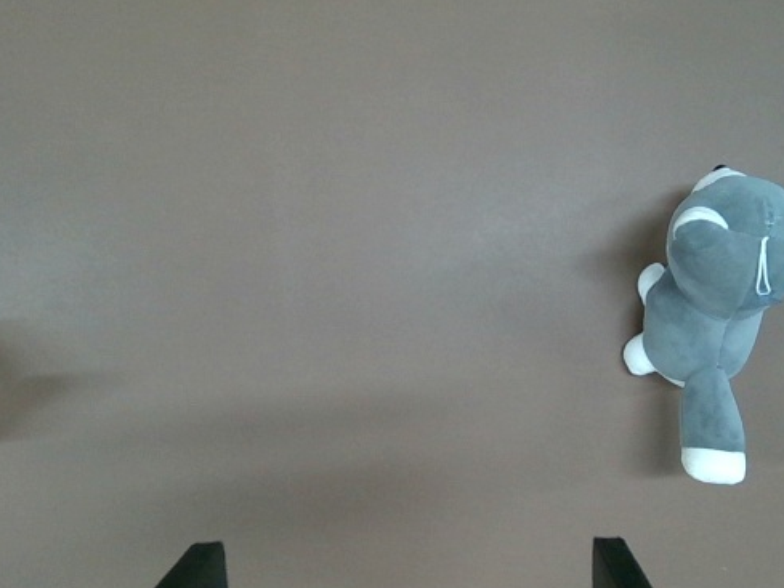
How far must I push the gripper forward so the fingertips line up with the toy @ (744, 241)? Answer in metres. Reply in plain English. Counting only the direction the gripper points, the toy @ (744, 241) is ahead of the jaw tips by 0.326 m.
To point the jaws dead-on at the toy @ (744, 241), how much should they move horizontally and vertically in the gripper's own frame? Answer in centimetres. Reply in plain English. The alignment correction needed for the toy @ (744, 241) in the gripper frame is 24.2 cm to the right and 8.6 cm up.
